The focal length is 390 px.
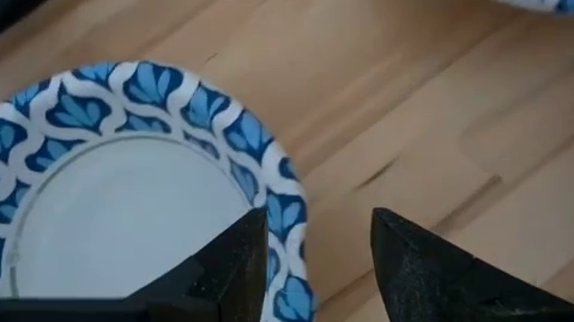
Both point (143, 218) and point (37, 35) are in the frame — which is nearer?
point (143, 218)

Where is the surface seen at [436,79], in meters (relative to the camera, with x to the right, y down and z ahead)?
(0.079, -0.043, 0.203)

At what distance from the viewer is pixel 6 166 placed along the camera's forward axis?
7.00 inches

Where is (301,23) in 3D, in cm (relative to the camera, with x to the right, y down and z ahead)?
(0.8, -7.6, 21.3)

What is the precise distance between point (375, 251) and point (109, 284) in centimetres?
14.8

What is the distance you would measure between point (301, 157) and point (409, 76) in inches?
2.83

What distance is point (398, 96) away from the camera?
0.667ft

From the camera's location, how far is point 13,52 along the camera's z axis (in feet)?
0.722

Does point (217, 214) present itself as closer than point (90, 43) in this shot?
Yes

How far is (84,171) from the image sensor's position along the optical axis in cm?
19.5

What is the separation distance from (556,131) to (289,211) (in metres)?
0.147

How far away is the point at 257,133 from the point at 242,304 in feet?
0.317

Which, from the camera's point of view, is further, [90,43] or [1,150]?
[90,43]

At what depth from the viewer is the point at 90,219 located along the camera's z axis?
20.0 centimetres

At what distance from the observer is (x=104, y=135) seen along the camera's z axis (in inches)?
7.48

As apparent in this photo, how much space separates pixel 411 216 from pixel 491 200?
0.041m

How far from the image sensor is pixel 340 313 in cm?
18.9

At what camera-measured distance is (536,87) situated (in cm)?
19.9

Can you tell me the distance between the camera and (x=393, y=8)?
211 mm

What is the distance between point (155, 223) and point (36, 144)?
6.6 cm

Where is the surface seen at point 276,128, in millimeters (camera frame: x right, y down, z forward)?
(-6, -17, 205)
